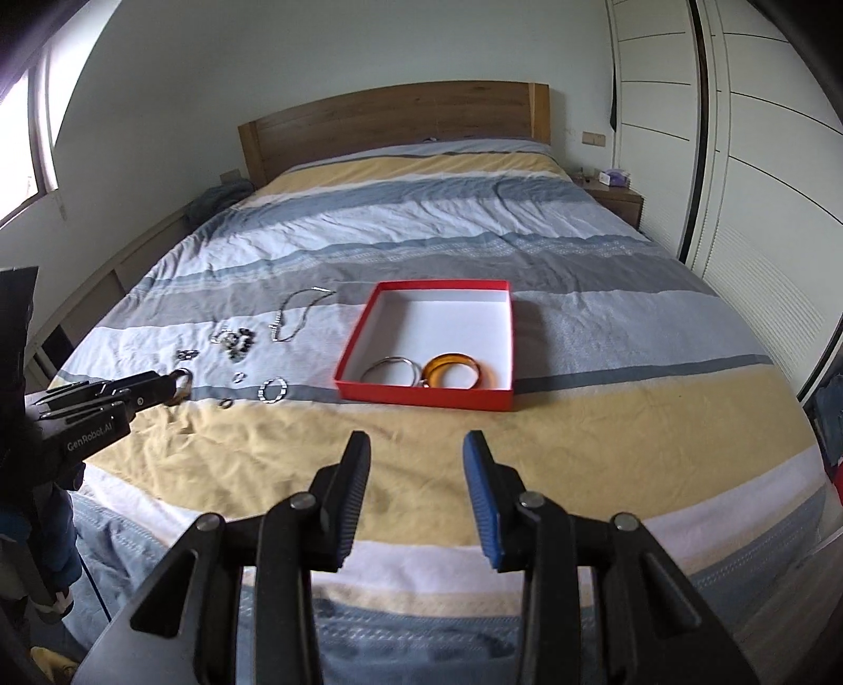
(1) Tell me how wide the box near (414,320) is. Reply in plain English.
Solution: The real width of the box near (414,320) is roughly 21.9 centimetres.
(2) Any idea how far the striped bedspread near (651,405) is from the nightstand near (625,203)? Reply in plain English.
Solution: The vector from the striped bedspread near (651,405) to the nightstand near (625,203) has a length of 165.5 centimetres.
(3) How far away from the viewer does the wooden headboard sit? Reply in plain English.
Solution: From where the picture was taken, the wooden headboard is about 140.9 centimetres away.
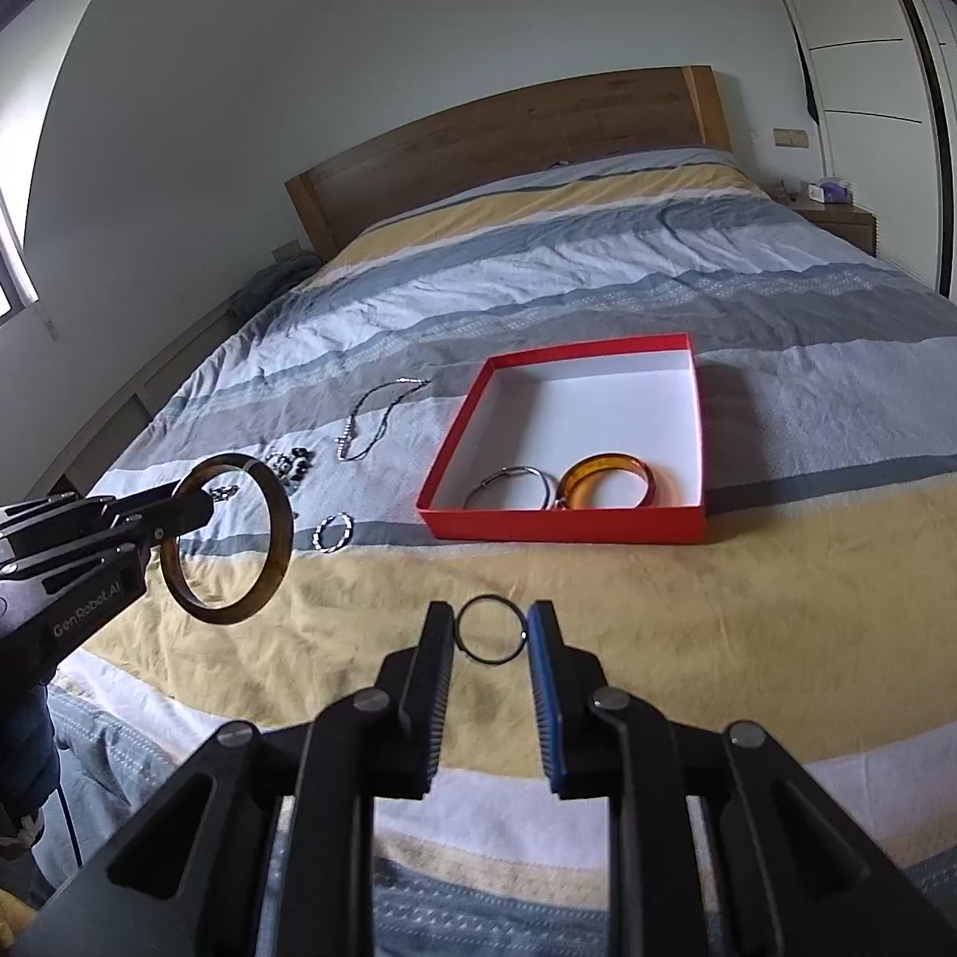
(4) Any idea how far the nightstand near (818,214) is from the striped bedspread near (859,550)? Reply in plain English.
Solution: The vector from the nightstand near (818,214) to the striped bedspread near (859,550) has a length of 164.6 centimetres.
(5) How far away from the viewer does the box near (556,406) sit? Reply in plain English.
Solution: From where the picture was taken, the box near (556,406) is about 41.9 centimetres away.
